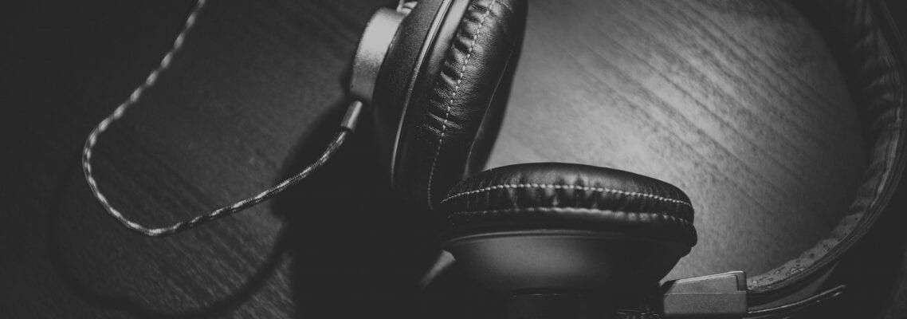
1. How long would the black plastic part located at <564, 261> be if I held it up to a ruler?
Around 7.8 centimetres
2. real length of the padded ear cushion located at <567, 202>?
Around 7.6 centimetres
